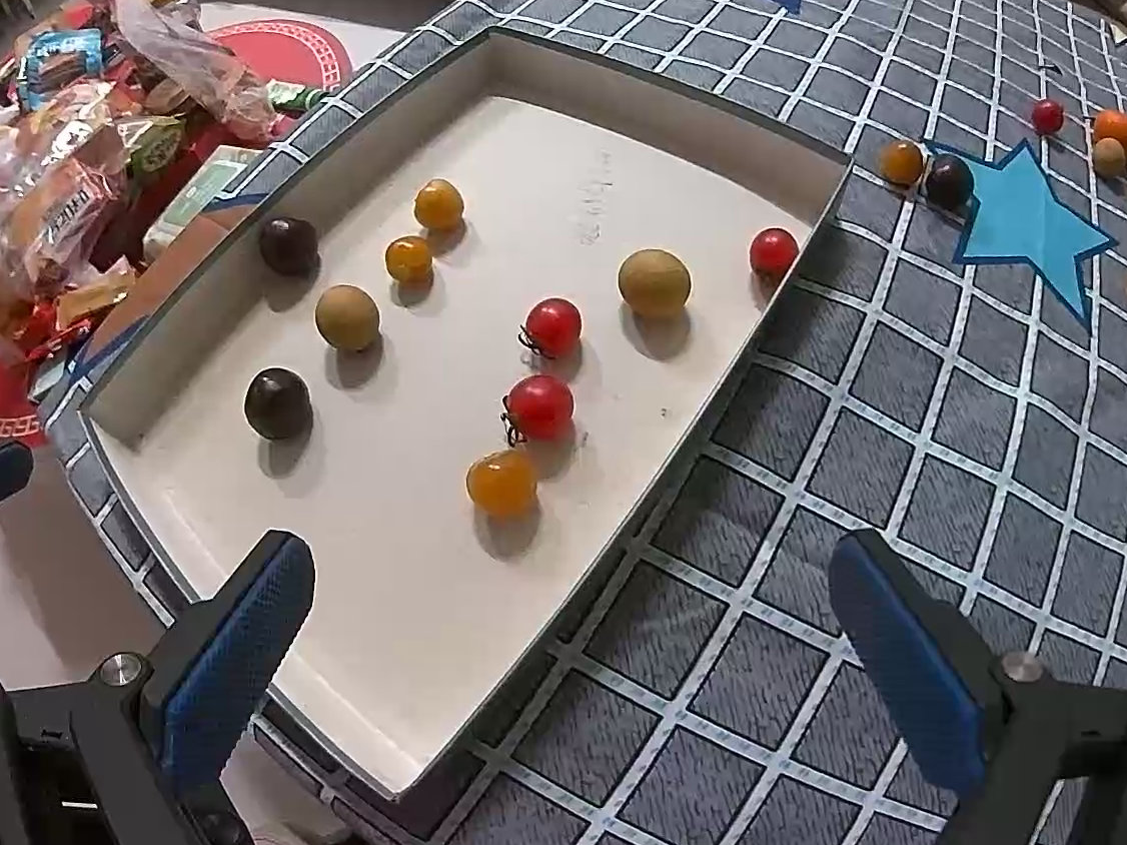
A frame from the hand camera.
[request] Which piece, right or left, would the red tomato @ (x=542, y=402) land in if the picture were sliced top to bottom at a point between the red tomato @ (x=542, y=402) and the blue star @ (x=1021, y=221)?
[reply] left
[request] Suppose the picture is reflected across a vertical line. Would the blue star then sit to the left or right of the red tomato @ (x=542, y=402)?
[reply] left
